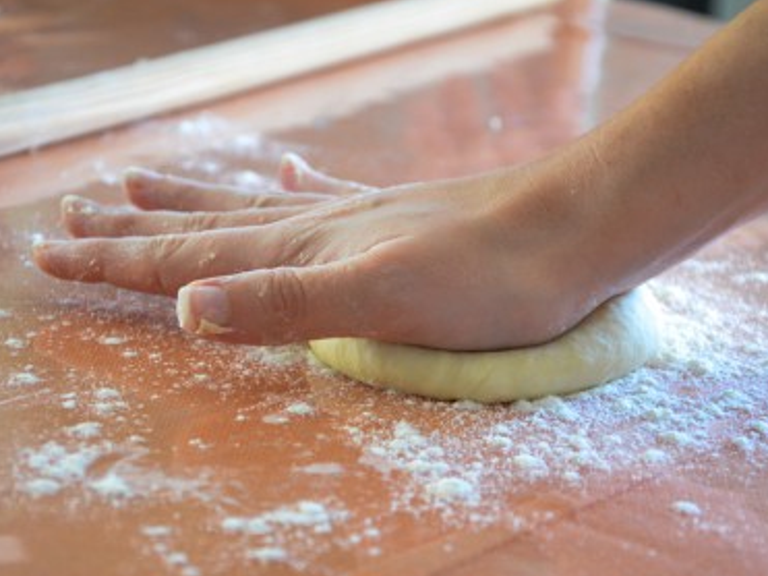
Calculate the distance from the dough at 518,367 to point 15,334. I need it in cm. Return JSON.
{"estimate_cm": 17.4}

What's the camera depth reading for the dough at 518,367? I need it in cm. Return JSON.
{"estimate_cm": 65.4}

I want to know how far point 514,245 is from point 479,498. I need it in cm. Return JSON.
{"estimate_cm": 9.5}

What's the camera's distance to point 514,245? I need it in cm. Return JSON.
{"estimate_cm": 65.4}

